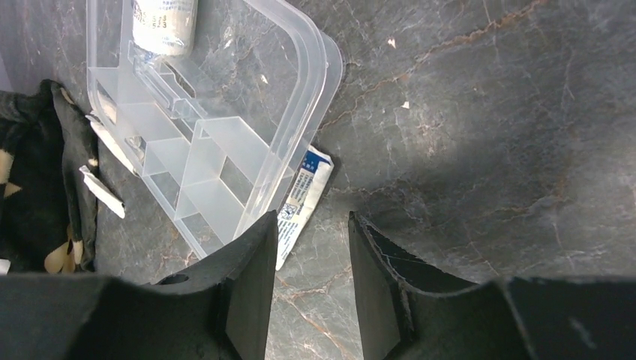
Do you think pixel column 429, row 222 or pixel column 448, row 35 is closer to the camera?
The closer one is pixel column 448, row 35.
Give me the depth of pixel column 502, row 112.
Close to 105 mm.
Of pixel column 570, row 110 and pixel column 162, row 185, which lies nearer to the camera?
Should be pixel column 570, row 110.
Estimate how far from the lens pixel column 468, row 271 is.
Depth: 124 mm.
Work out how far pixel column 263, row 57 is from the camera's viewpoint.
About 166 mm.
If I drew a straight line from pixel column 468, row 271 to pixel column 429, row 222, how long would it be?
Approximately 23 mm.
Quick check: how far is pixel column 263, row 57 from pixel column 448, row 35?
I'd say 93 mm.
